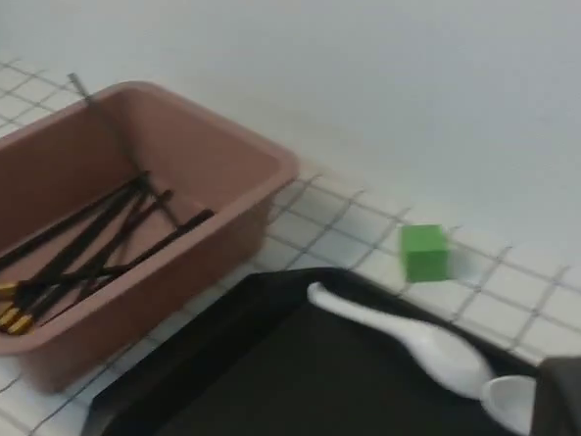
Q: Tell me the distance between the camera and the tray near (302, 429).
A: 644 mm
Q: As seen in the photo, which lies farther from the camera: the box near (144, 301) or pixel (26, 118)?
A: Pixel (26, 118)
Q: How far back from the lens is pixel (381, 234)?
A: 803 mm
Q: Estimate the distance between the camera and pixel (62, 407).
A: 646 mm
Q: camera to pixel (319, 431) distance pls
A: 642 mm
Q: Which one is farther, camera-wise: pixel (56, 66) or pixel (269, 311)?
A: Pixel (56, 66)
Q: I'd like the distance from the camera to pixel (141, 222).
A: 819 mm
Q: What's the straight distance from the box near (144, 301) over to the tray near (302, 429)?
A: 149 mm
